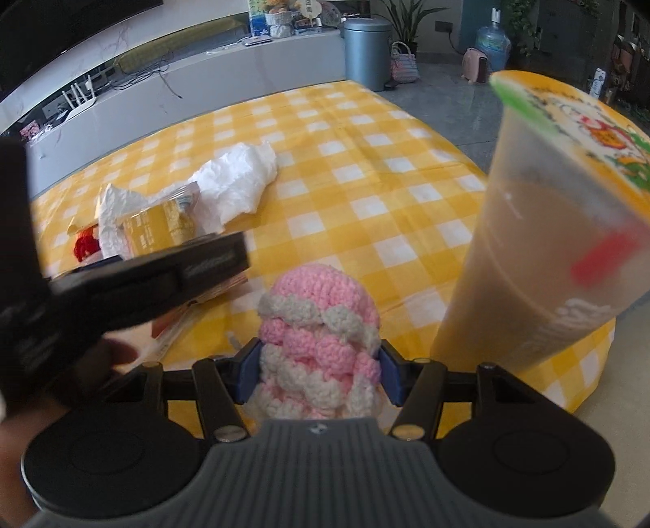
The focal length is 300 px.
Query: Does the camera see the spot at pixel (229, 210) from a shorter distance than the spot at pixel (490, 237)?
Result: No.
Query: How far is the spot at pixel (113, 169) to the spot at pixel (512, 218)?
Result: 46.9 centimetres.
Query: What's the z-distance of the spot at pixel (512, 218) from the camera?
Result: 7.8 centimetres.
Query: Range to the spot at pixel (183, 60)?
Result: 112.5 centimetres.
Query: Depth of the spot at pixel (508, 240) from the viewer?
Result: 8.4 centimetres.
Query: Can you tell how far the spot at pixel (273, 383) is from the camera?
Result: 10.6 centimetres.
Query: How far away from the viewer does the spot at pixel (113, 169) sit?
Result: 34.7 centimetres.
